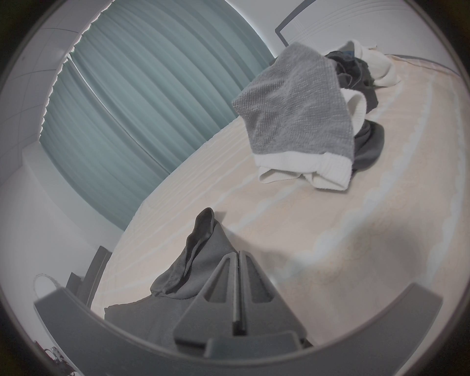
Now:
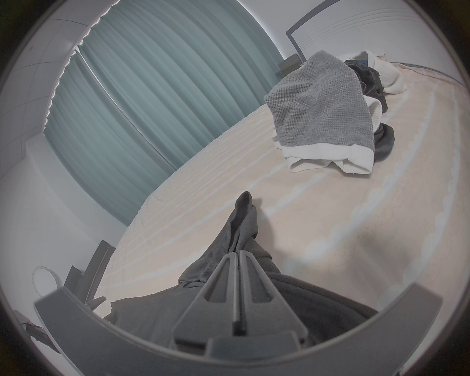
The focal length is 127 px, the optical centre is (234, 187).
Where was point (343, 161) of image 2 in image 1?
[312, 173]
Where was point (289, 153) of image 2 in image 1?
[259, 162]
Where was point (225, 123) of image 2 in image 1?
[218, 126]
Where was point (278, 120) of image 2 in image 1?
[249, 125]
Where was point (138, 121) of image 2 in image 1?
[131, 126]
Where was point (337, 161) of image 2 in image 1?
[306, 173]
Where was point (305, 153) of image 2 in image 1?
[274, 163]
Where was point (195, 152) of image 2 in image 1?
[187, 156]
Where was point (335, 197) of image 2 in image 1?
[301, 218]
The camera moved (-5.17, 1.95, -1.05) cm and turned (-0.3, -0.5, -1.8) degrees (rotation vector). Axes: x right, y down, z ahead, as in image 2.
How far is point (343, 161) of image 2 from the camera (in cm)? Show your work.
In image 1: (312, 173)
Lens distortion: too large to triangulate
Depth ≈ 12.2 cm
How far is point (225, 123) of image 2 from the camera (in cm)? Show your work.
In image 1: (218, 126)
Lens distortion: small
Corrected for the turn = (218, 126) rotated by (0.3, 0.5, 1.8) degrees = (221, 125)
Disparity in x = 221 - 225 = -4 px, too small to triangulate
Depth ≈ 123.9 cm
